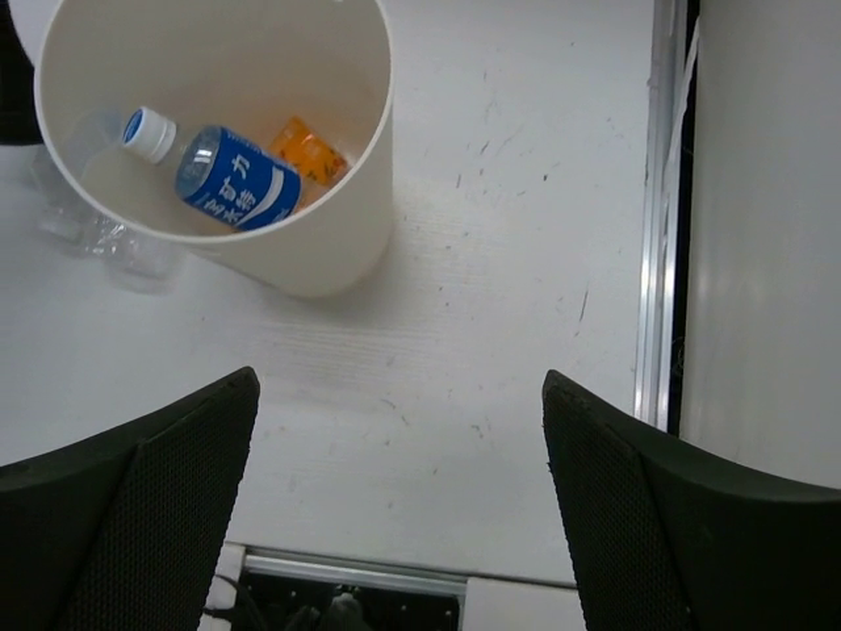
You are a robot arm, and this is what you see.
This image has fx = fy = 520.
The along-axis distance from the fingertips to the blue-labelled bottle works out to 216 millimeters.
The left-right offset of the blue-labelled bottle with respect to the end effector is 128 millimeters to the left.
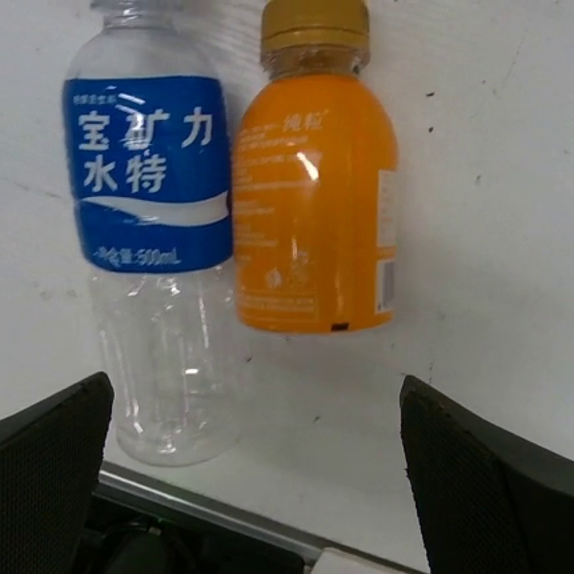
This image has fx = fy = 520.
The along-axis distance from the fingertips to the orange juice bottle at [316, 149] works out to 72 millimeters.
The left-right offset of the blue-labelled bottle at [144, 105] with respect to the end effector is 38 millimeters to the left.
